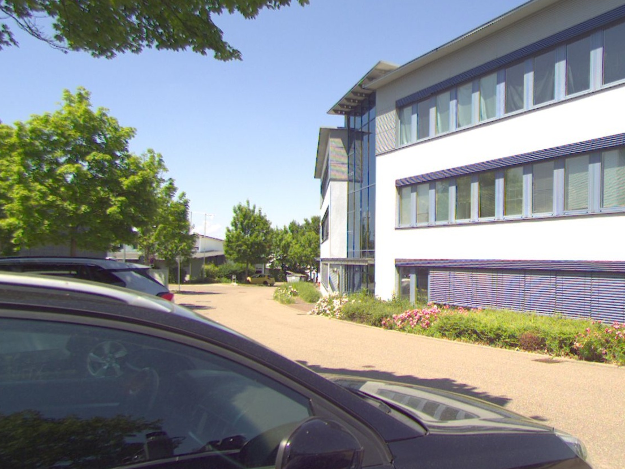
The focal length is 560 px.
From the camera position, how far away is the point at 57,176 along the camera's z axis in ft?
77.3

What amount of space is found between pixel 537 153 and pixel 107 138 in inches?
666

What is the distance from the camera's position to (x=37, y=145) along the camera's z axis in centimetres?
2482

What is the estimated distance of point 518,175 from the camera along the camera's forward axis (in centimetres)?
1744

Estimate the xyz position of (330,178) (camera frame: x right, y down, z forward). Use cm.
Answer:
(116, -312, 3301)

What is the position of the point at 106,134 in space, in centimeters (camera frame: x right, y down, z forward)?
(-869, -406, 2602)

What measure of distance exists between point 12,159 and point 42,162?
1523 mm

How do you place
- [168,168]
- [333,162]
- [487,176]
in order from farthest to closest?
[168,168]
[333,162]
[487,176]

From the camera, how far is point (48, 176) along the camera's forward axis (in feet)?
78.1

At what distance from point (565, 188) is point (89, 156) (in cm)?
1797

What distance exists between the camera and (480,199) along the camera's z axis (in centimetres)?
2063

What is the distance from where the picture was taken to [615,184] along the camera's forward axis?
1412 centimetres

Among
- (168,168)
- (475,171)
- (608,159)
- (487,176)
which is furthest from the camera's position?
(168,168)

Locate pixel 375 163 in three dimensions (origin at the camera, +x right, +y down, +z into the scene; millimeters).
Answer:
(2879, -3032, 24869)

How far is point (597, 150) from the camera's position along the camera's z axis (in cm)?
1460

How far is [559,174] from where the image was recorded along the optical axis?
51.7ft

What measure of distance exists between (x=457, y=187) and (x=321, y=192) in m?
32.1

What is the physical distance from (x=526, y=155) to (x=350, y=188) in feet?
55.4

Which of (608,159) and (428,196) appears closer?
(608,159)

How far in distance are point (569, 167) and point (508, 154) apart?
7.32 feet

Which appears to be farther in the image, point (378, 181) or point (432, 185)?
point (378, 181)

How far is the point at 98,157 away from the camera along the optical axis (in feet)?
78.4

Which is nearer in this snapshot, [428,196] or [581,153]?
[581,153]
